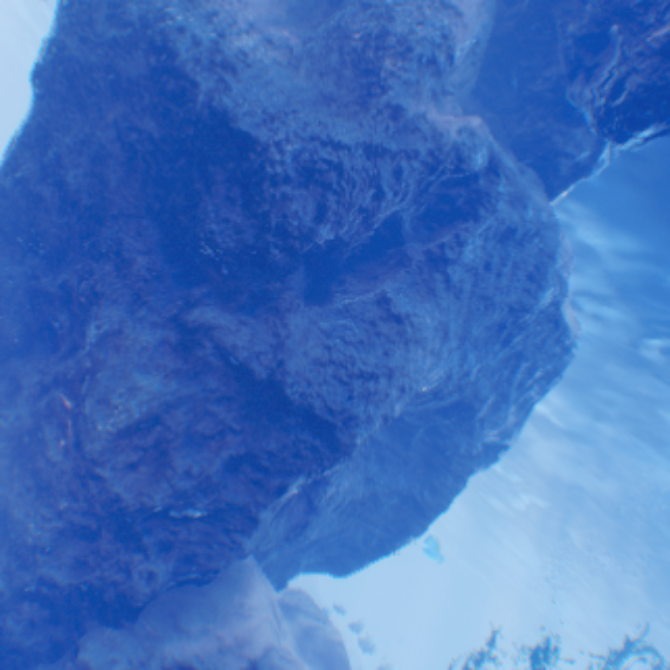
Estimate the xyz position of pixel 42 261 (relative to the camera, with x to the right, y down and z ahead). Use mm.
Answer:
(-3793, -1001, 8593)

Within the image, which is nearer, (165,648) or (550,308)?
(165,648)

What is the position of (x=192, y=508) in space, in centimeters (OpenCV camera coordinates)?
(-164, 195, 791)

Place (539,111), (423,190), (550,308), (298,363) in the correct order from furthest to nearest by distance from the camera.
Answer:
(550,308), (539,111), (423,190), (298,363)

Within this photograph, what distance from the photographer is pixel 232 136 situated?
24.6ft

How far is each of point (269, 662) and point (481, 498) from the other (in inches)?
1311

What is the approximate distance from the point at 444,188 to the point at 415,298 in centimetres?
154

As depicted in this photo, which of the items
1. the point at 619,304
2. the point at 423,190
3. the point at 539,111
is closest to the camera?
the point at 423,190

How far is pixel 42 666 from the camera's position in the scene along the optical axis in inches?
321

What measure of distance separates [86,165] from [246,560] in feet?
17.7

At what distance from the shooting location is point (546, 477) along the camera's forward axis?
28363 millimetres

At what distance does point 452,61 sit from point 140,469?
619 cm

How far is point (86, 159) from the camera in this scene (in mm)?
7995

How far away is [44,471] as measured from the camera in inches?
314

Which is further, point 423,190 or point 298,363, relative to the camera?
point 423,190

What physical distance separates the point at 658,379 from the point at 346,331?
38.2ft

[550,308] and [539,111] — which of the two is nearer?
[539,111]

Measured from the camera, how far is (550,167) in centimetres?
946

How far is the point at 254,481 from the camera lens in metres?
7.98

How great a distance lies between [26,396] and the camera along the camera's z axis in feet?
27.2

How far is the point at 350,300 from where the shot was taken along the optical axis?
27.6ft

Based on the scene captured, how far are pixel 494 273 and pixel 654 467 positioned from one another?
45.3ft

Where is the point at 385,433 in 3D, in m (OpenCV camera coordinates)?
(0.82, 1.51, 10.82)
